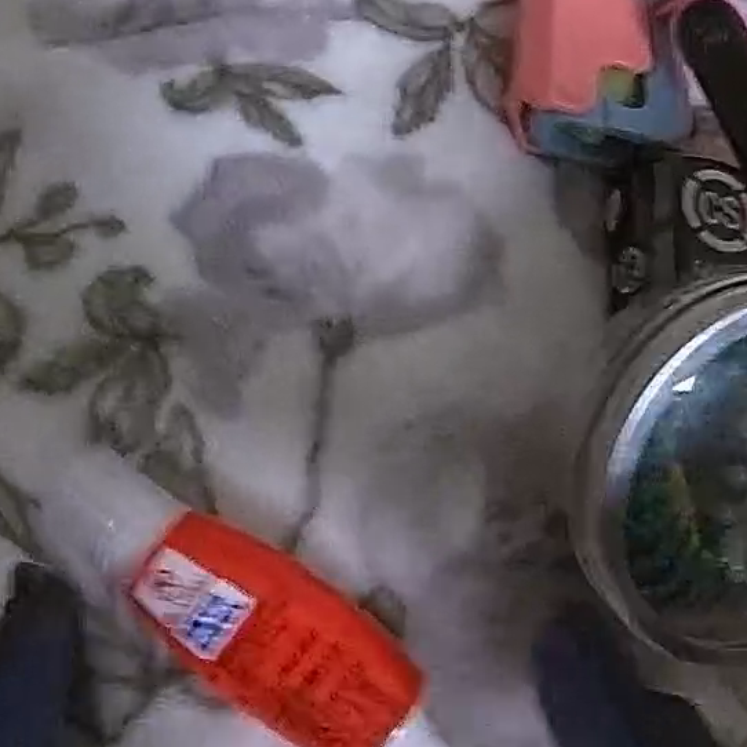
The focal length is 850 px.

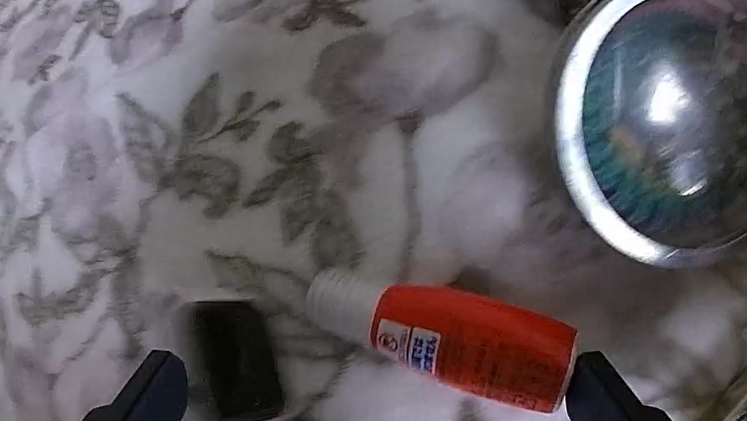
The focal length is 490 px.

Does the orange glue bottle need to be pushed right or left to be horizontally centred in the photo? Left.
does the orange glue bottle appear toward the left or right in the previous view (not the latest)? Left.
